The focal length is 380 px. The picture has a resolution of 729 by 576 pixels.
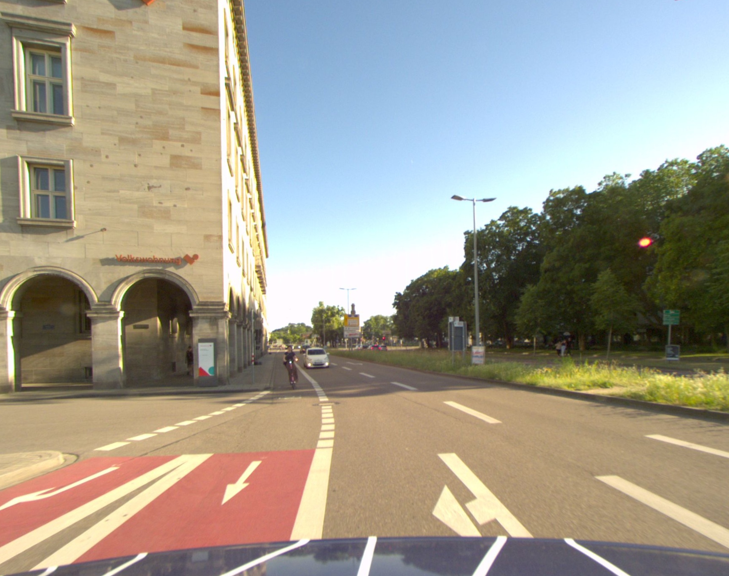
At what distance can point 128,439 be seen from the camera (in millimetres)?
7126

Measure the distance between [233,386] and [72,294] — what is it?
869cm

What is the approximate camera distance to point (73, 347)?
17486 millimetres

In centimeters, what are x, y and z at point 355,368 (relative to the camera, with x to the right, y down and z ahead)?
(-62, 567, 2634)

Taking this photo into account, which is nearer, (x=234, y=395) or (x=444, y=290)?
(x=234, y=395)

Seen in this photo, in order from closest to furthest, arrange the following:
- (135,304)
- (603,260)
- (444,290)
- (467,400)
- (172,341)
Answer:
(467,400) < (135,304) < (172,341) < (603,260) < (444,290)

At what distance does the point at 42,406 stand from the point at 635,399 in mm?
16953

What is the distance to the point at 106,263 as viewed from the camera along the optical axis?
1516 centimetres

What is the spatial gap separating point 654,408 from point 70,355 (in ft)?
71.3

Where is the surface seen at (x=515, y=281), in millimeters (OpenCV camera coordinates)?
(20267, -611, 51391)

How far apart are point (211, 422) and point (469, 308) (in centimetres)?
4923

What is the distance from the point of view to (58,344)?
1738cm

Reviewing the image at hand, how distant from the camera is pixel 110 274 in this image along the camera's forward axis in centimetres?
1511

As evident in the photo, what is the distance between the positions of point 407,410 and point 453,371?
9445mm

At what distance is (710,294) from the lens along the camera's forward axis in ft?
84.2

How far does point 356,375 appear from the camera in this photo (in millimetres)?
20712

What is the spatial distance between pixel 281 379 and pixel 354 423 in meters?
13.3

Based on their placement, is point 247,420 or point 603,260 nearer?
point 247,420

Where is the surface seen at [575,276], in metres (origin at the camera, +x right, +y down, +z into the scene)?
(20.91, -0.92, 37.88)

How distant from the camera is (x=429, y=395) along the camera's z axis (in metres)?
11.8

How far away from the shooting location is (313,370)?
85.7 ft

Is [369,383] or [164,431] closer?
[164,431]

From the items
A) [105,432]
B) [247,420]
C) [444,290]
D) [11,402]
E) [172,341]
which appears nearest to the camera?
[105,432]
